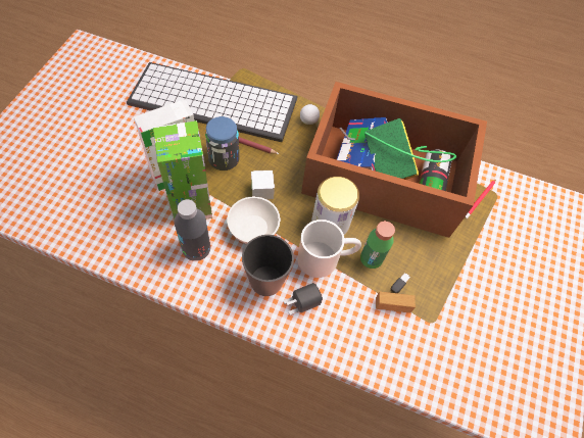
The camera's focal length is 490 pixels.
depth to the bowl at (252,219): 37.6 inches.
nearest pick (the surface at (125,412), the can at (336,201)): The can at (336,201).
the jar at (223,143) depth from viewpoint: 36.6 inches.
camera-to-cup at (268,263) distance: 35.5 inches.
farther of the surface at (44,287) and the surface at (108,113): The surface at (44,287).
